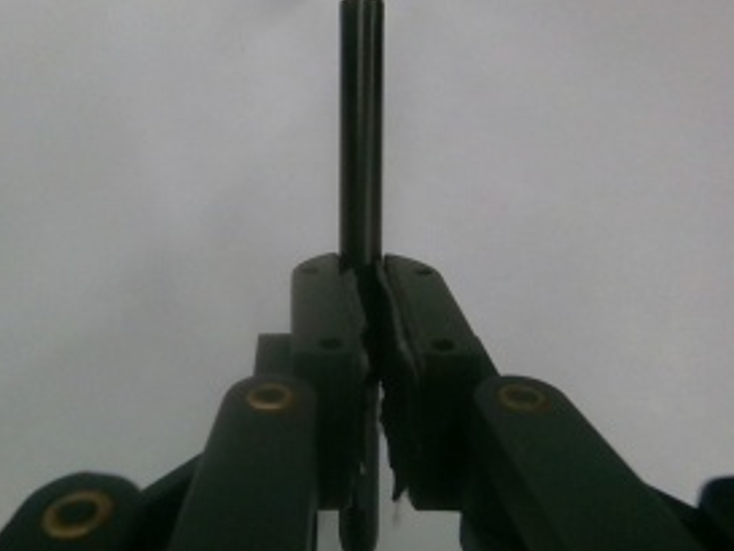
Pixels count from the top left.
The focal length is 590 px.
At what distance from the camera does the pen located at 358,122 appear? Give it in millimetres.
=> Approx. 83 millimetres.
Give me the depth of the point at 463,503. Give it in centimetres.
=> Approx. 7.9 centimetres.
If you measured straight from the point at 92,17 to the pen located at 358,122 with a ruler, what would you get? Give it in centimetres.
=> Approx. 11.7 centimetres.
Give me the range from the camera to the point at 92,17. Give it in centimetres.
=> Approx. 15.6 centimetres.
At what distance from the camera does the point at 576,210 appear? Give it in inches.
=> Approx. 7.3 inches.
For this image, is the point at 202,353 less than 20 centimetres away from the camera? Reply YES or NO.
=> YES.
